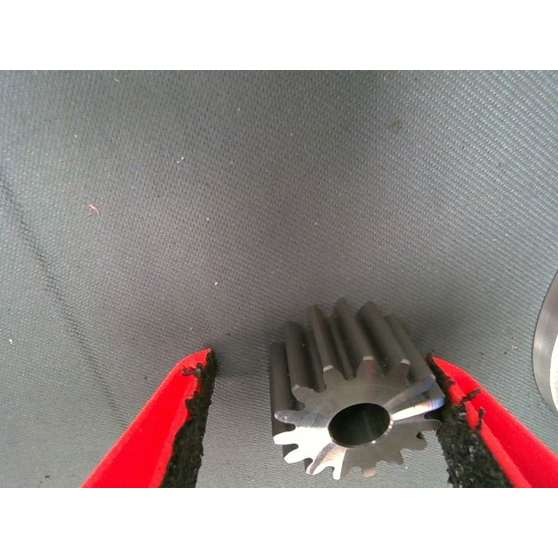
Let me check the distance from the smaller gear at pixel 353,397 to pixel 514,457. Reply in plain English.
Going straight from the smaller gear at pixel 353,397 to pixel 514,457 covers 3.1 centimetres.
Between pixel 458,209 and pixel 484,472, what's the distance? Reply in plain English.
A straight line from pixel 458,209 to pixel 484,472 would be 5.9 centimetres long.
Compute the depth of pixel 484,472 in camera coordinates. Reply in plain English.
The distance from the camera to pixel 484,472 is 6.5 centimetres.
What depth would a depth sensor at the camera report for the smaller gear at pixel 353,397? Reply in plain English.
From the viewpoint of this photo, the smaller gear at pixel 353,397 is 7.5 centimetres away.
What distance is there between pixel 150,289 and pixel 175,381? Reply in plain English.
Pixel 150,289 and pixel 175,381 are 2.5 centimetres apart.
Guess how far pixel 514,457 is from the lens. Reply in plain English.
From the viewpoint of this photo, pixel 514,457 is 6.2 centimetres away.
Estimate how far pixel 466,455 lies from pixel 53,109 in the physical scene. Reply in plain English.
The direct distance between pixel 53,109 and pixel 466,455 works out to 11.1 centimetres.
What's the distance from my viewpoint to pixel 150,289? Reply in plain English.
The distance between the lens and pixel 150,289 is 8.9 centimetres.
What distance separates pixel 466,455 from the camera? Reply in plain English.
Judging by eye, pixel 466,455 is 7.1 centimetres from the camera.
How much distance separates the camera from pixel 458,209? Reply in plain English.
From the viewpoint of this photo, pixel 458,209 is 8.6 centimetres away.
